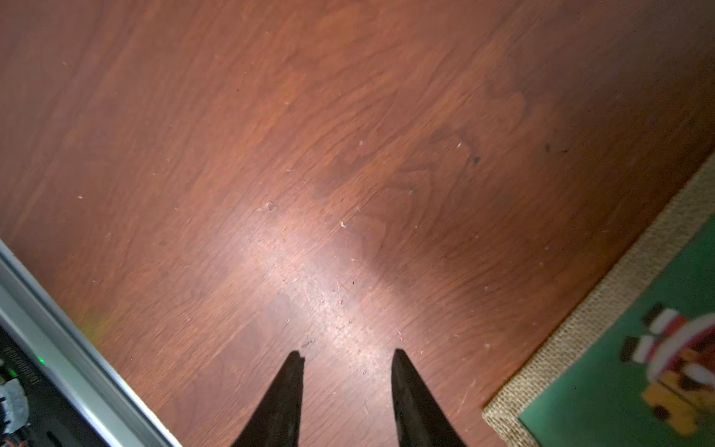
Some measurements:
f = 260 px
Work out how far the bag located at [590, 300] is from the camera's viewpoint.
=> Estimated at 5.4 inches.
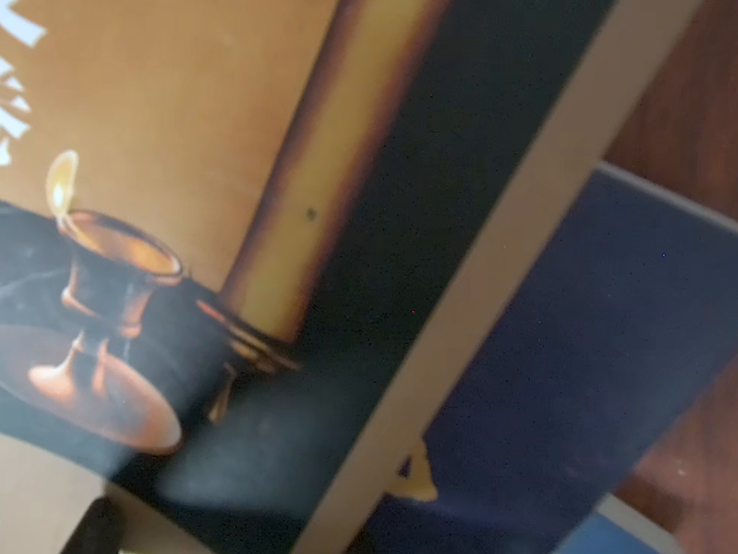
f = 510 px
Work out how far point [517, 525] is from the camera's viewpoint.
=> Estimated at 4.0 inches.
